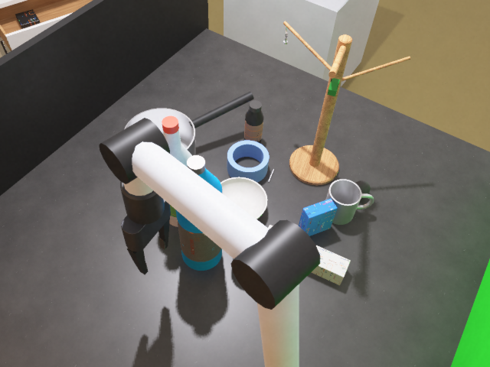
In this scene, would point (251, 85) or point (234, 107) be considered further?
point (251, 85)

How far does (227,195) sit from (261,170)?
0.334ft

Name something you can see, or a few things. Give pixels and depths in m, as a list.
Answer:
- box (318, 217): 0.997 m
- mug (347, 196): 1.094 m

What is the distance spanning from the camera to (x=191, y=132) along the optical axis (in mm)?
1156

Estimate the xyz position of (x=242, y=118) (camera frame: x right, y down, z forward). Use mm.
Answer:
(-7, -178, 1272)

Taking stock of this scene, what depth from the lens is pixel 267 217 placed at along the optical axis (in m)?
1.080

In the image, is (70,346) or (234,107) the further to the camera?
(234,107)

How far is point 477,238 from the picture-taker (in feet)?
3.508

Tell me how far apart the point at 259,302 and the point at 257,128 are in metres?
0.742

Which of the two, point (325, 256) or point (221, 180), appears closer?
point (325, 256)

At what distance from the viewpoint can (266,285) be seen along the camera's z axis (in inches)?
16.71

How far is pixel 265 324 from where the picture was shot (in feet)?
1.707

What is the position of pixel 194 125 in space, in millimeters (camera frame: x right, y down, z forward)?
(-124, -143, 1125)

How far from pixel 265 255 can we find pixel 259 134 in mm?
773

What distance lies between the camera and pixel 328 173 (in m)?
1.149

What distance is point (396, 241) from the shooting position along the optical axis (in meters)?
1.055

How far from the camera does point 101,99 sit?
1235 mm

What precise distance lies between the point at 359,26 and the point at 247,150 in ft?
4.510
